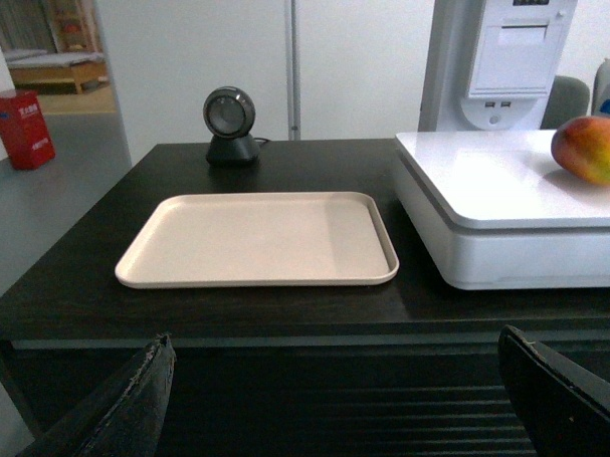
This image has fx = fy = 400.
To grasp the mango, the jaws have to slide right.
